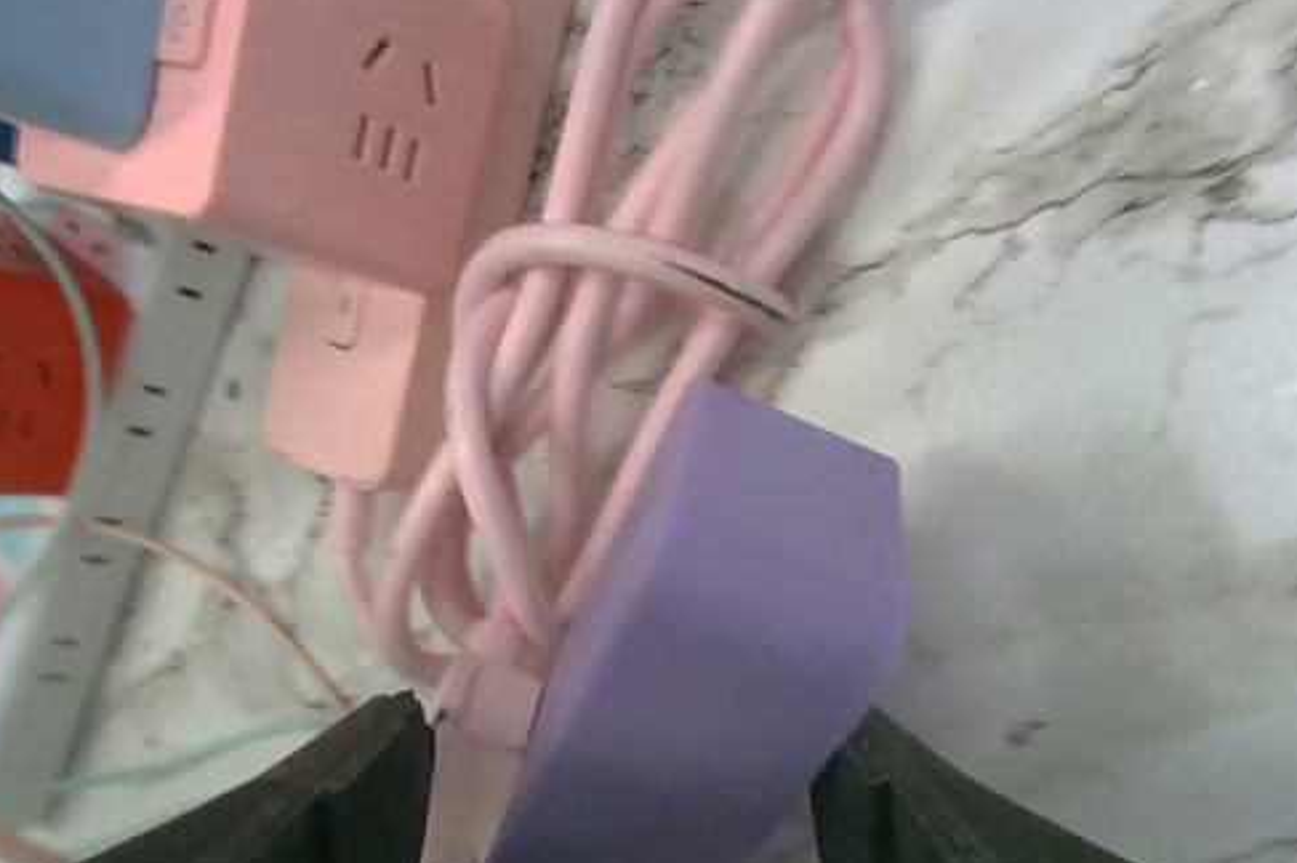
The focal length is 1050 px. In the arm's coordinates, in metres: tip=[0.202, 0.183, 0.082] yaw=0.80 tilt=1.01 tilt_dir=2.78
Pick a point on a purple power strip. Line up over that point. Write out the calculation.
Purple power strip: pixel (736, 640)
Spot straight below the gripper: (619, 724)
Error right in the picture ≈ 0.033 m
Error up in the picture ≈ 0.014 m
Picture right, in the arm's axes = (cos(yaw), sin(yaw)) = (cos(0.80), sin(0.80)) = (0.697, 0.717)
Picture up, in the arm's axes = (-sin(yaw), cos(yaw)) = (-0.717, 0.697)
Move = error right * picture right + error up * picture up = 0.033 * (0.697, 0.717) + 0.014 * (-0.717, 0.697) = (0.013, 0.033) m
Target = tip + move = (0.202, 0.183) + (0.013, 0.033) = (0.215, 0.216) m
Length of the move = sqrt(0.013^2 + 0.033^2) = 0.035 m
Lined up before moving (within 0.02 m)? 0.035 >= 0.02, so no
